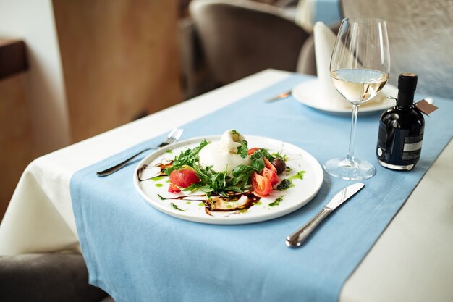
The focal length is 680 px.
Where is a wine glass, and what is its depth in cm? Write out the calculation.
Position in the image: (359, 82)
Endpoints: (349, 179), (365, 18)
Apparent size = √((365 − 349)² + (179 − 18)²) = 162 px
Real size ≈ 22.7 cm
Distance from the camera = focal length × real size / apparent size = 680 × 22.7 / 162 = 95.3 cm
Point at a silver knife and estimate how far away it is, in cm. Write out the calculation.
Position in the image: (323, 214)
Endpoints: (287, 245), (361, 182)
Apparent size = √((361 − 287)² + (245 − 182)²) = 97 px
Real size ≈ 12.6 cm
Distance from the camera = focal length × real size / apparent size = 680 × 12.6 / 97 = 88.3 cm
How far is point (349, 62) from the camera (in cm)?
95.1
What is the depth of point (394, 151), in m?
1.00
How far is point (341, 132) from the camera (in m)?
1.17
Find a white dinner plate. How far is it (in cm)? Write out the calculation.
Position in the image: (234, 216)
Endpoints: (137, 187), (322, 182)
Apparent size = √((322 − 137)² + (187 − 182)²) = 185 px
Real size ≈ 25.4 cm
Distance from the camera = focal length × real size / apparent size = 680 × 25.4 / 185 = 93.4 cm
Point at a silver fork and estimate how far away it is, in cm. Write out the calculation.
Position in the image: (167, 141)
Endpoints: (99, 176), (183, 130)
Apparent size = √((183 − 99)² + (176 − 130)²) = 96 px
Real size ≈ 15.9 cm
Distance from the camera = focal length × real size / apparent size = 680 × 15.9 / 96 = 112.6 cm
